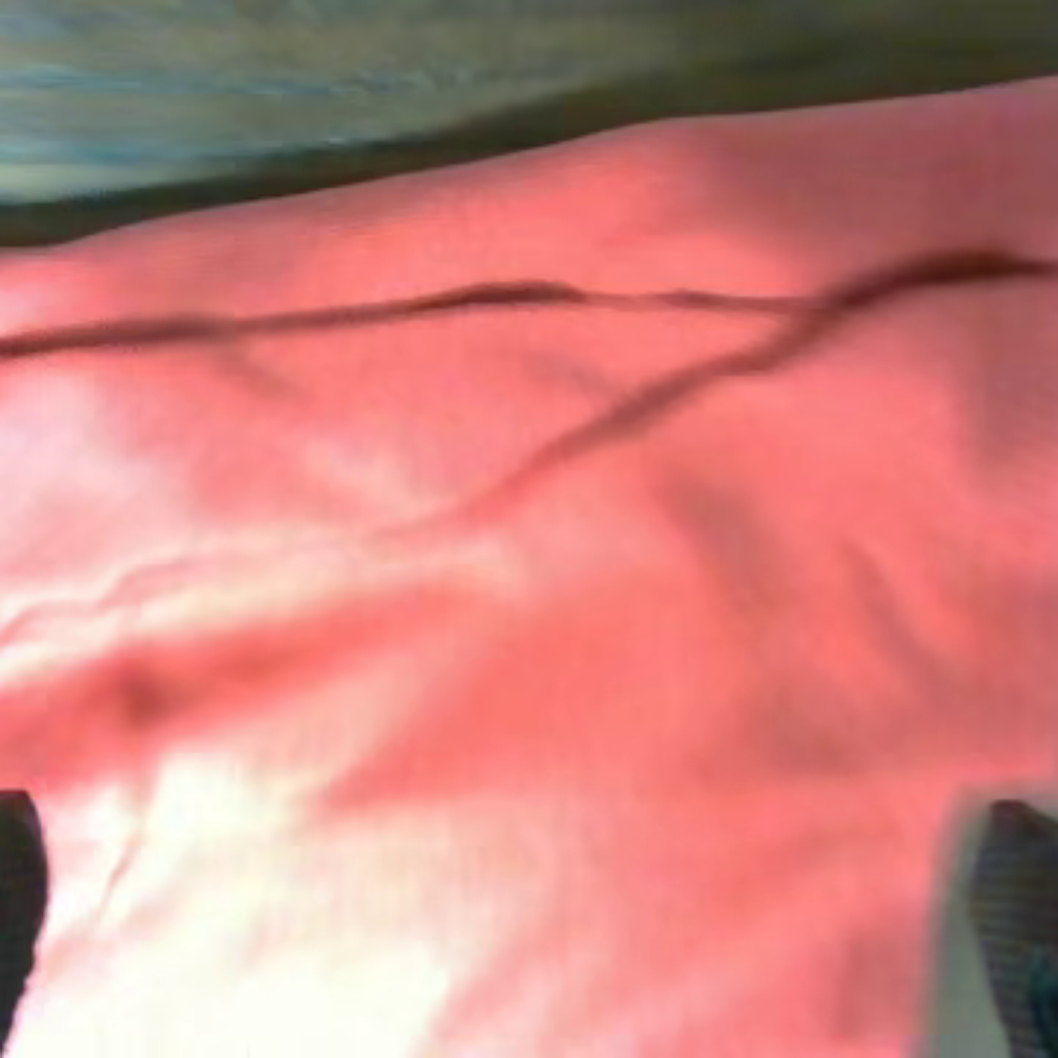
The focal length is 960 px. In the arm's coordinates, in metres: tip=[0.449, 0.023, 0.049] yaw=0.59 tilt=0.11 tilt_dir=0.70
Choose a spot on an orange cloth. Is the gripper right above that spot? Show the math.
Orange cloth: at (462, 530)
Going straight down, the gripper lands at: (469, 595)
Error right in the picture ≈ -0.001 m
Error up in the picture ≈ 0.011 m
Picture right, in the arm's axes = (cos(yaw), sin(yaw)) = (cos(0.59), sin(0.59)) = (0.831, 0.556)
Picture up, in the arm's axes = (-sin(yaw), cos(yaw)) = (-0.556, 0.831)
Move = error right × picture right + error up × picture up = -0.001 × (0.831, 0.556) + 0.011 × (-0.556, 0.831) = (-0.007, 0.009) m
Target = tip + move = (0.449, 0.023) + (-0.007, 0.009) = (0.442, 0.032) m
Length of the move = √((-0.007)² + 0.009²) = 0.011 m
Lined up (within 0.02 m)? 0.011 < 0.02, so yes
